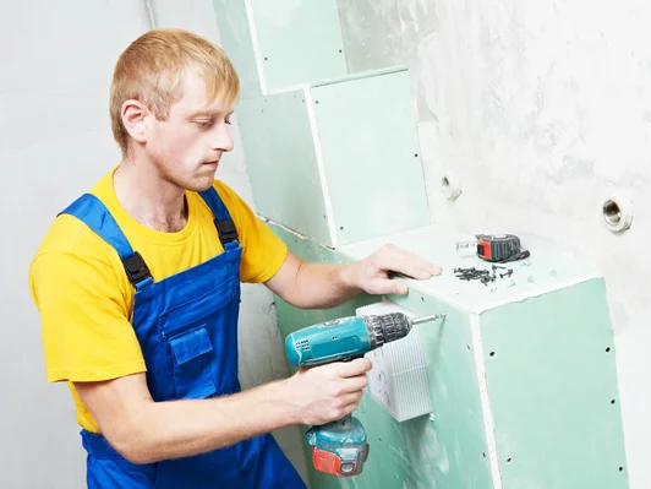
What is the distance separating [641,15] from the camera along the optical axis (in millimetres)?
908

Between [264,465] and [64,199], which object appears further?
[64,199]

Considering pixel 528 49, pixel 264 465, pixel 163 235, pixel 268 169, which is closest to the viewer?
pixel 528 49

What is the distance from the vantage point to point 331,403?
1.14 m

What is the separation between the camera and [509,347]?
3.50 ft

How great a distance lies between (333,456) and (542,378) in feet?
1.31

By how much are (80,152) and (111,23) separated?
40cm

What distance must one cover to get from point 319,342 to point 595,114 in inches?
22.2

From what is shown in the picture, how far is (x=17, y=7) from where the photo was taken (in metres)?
1.96

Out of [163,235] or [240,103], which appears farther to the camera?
[240,103]

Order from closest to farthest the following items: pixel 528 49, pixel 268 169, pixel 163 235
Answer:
pixel 528 49 → pixel 163 235 → pixel 268 169

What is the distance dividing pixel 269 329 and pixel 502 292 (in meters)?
1.46

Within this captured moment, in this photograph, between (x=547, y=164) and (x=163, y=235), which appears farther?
(x=163, y=235)

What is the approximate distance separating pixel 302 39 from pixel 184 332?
2.75 feet

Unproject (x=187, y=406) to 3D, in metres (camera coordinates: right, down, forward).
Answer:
(-0.24, 0.28, 1.17)

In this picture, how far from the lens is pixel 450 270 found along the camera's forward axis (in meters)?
1.26

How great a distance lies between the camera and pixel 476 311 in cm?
104

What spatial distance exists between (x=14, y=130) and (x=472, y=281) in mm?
1501

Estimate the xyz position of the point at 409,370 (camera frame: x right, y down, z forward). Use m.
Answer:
(0.16, 0.23, 1.26)

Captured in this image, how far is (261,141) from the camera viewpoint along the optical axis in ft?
6.39

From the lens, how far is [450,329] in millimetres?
1127

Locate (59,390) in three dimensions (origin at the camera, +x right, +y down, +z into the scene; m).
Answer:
(-0.87, 0.48, 2.22)

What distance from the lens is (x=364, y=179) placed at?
157 centimetres
